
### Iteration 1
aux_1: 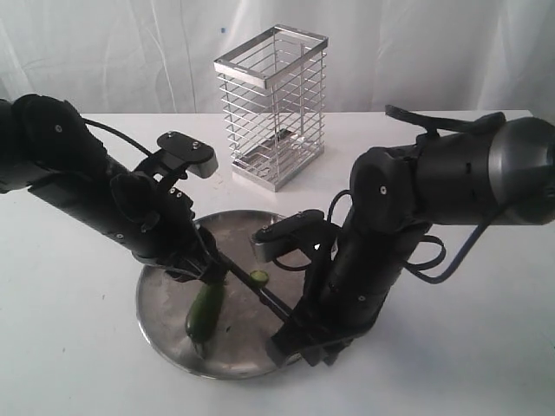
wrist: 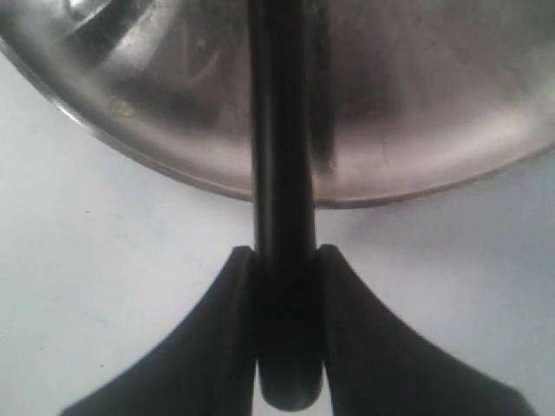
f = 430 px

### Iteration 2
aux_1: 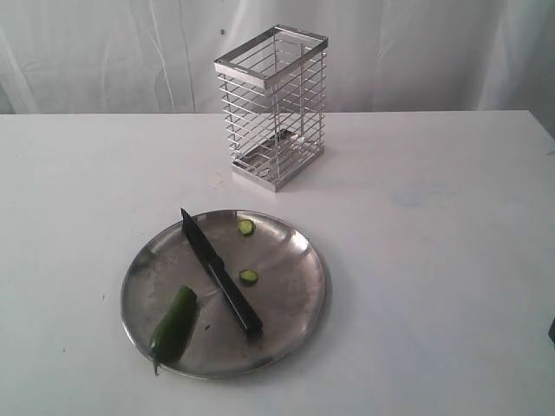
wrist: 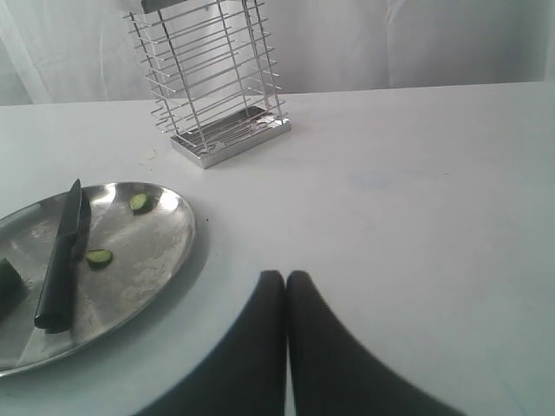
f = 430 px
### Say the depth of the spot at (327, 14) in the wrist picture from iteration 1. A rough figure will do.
14 cm

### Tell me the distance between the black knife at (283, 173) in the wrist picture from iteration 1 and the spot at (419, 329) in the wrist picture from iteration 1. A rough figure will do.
9 cm

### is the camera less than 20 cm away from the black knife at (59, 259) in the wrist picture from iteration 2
no

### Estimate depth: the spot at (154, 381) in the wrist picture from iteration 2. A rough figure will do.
30 cm

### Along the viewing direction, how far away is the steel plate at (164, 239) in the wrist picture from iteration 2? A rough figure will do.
43 cm

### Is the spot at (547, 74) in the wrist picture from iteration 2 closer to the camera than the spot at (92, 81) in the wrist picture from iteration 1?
no

